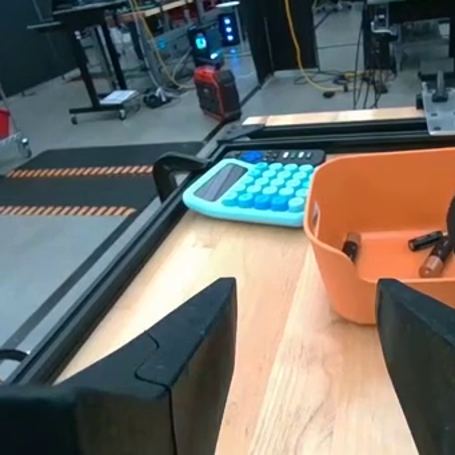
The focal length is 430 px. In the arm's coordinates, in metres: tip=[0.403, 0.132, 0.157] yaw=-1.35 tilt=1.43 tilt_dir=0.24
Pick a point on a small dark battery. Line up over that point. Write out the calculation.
Small dark battery: at (424, 240)
Spot straight below the gripper: below the picture
Error right in the picture ≈ 0.096 m
Error up in the picture ≈ 0.238 m
Picture right, in the arm's axes = (cos(yaw), sin(yaw)) = (cos(-1.35), sin(-1.35)) = (0.219, -0.976)
Picture up, in the arm's axes = (-sin(yaw), cos(yaw)) = (0.976, 0.219)
Move = error right × picture right + error up × picture up = 0.096 × (0.219, -0.976) + 0.238 × (0.976, 0.219) = (0.253, -0.042) m
Target = tip + move = (0.403, 0.132) + (0.253, -0.042) = (0.656, 0.090) m
Length of the move = √(0.253² + (-0.042)²) = 0.256 m
Lined up to begin with (within 0.02 m)? 0.256 ≥ 0.02, so no
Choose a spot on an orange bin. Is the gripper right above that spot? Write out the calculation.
Orange bin: at (380, 196)
Spot straight below the gripper: below the picture
Error right in the picture ≈ 0.066 m
Error up in the picture ≈ 0.266 m
Picture right, in the arm's axes = (cos(yaw), sin(yaw)) = (cos(-1.35), sin(-1.35)) = (0.219, -0.976)
Picture up, in the arm's axes = (-sin(yaw), cos(yaw)) = (0.976, 0.219)
Move = error right × picture right + error up × picture up = 0.066 × (0.219, -0.976) + 0.266 × (0.976, 0.219) = (0.274, -0.006) m
Target = tip + move = (0.403, 0.132) + (0.274, -0.006) = (0.677, 0.126) m
Length of the move = √(0.274² + (-0.006)²) = 0.274 m
Lined up (within 0.02 m)? 0.274 ≥ 0.02, so no
